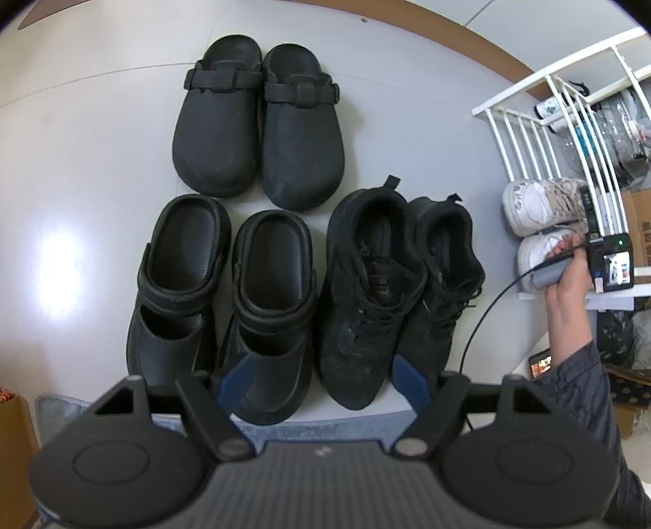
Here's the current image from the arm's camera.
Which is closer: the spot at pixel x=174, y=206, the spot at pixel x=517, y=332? the spot at pixel x=174, y=206
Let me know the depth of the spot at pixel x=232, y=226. roughly 14.3 inches
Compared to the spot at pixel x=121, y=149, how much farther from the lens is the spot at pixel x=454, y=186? roughly 5.8 inches
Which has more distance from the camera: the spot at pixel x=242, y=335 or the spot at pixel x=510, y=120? the spot at pixel x=510, y=120
